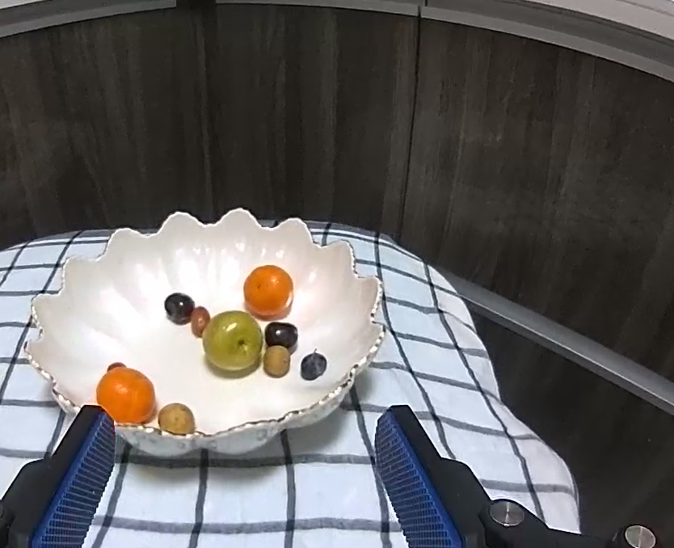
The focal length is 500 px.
Estimate how far from the lens the surface at (230, 27) is. Reply in plain English.
Close to 26.6 inches.
What is the distance between the camera and the surface at (267, 40)? Reply in plain English.
25.4 inches from the camera.
Measure the surface at (207, 295) to the surface at (417, 367), straight line. Reply in plain English.
Approximately 8.3 inches.
Along the viewing direction, how far away is the surface at (149, 47)? Reply in plain English.
Estimated at 25.7 inches.
Estimate the camera's range to the surface at (52, 99). Reply in plain English.
22.1 inches from the camera.
At what distance from the camera does the surface at (417, 367) appear? Reply in plain English.
I'd say 16.4 inches.
depth of the surface at (207, 295)
Reply in plain English.
18.7 inches or so.
